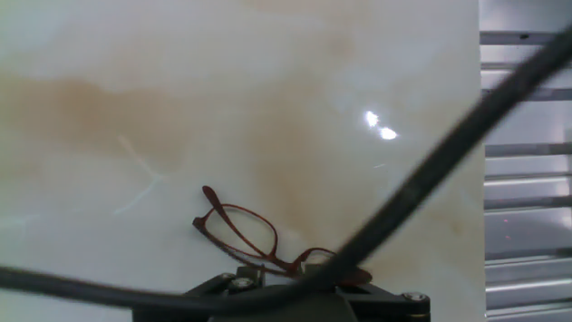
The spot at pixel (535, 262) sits 12.0 in from the camera.
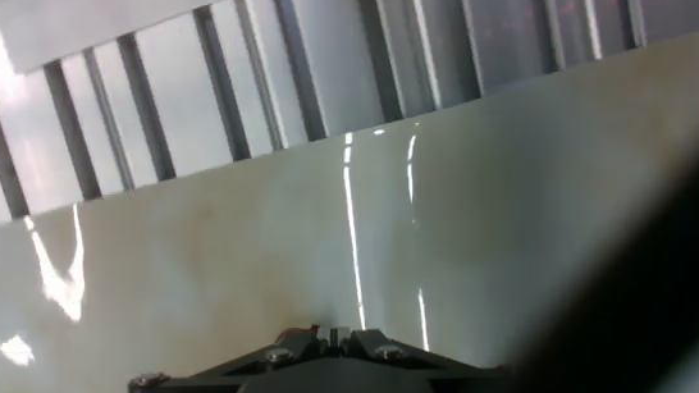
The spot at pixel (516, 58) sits 11.2 in from the camera.
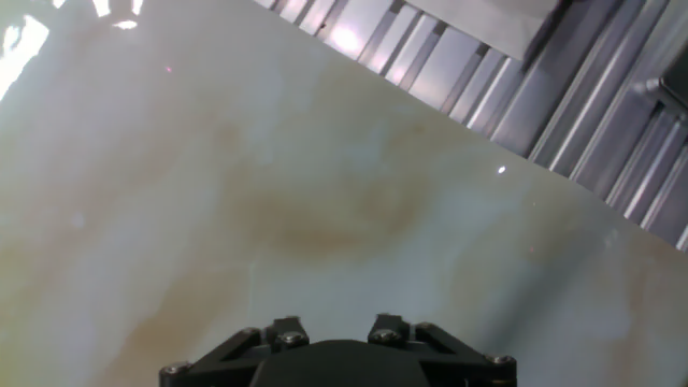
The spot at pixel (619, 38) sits 16.4 in from the camera.
